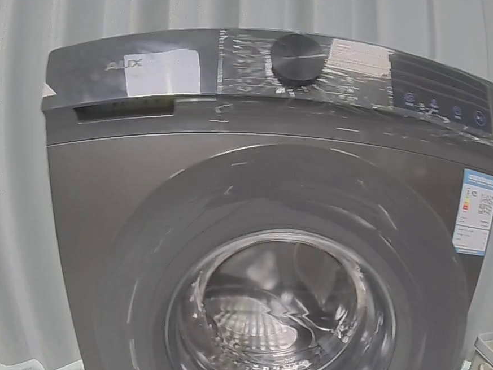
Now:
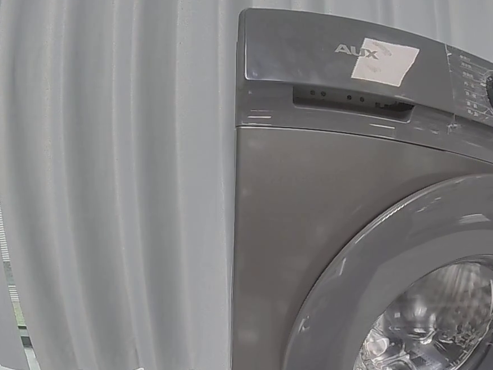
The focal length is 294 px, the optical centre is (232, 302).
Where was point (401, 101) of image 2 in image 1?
[161, 98]
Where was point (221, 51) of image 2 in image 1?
hidden
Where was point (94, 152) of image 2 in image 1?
[34, 161]
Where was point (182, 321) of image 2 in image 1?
hidden
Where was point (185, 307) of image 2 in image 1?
hidden
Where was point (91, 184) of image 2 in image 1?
[33, 189]
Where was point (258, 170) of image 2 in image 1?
[60, 178]
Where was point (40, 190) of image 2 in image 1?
out of view
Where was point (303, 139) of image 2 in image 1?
[87, 148]
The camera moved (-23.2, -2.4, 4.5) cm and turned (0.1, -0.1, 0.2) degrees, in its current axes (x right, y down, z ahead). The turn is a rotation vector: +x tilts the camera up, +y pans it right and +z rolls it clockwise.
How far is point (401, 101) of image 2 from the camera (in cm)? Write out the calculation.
Same point in image 1: (161, 98)
Lens distortion: too large to triangulate
Depth by eye ≈ 21.8 cm
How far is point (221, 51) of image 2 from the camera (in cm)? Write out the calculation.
Same point in image 1: hidden, so can't triangulate
Depth by eye ≈ 57.1 cm
